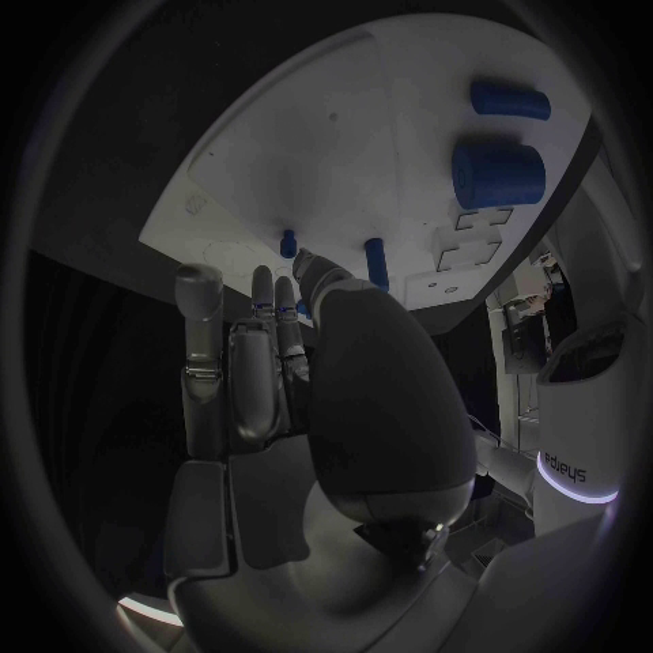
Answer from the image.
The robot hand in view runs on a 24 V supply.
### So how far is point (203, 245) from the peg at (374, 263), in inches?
6 inches

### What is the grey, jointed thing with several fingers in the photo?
It is a robot hand.

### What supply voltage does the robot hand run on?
The robot hand runs on a 24 V supply.

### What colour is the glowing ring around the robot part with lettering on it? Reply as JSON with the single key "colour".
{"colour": "white"}

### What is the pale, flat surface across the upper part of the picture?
A white tabletop

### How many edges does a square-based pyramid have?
Eight edges

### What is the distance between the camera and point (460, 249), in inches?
6 inches

